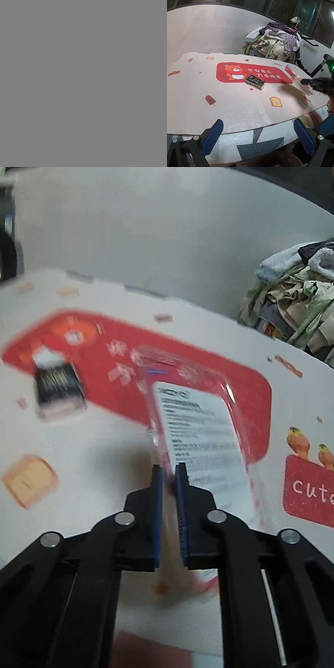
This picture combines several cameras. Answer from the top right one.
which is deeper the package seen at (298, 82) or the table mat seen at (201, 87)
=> the package
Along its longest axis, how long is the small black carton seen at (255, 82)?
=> 2.7 inches
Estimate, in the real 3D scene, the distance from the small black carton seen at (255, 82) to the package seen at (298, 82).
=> 6.6 inches
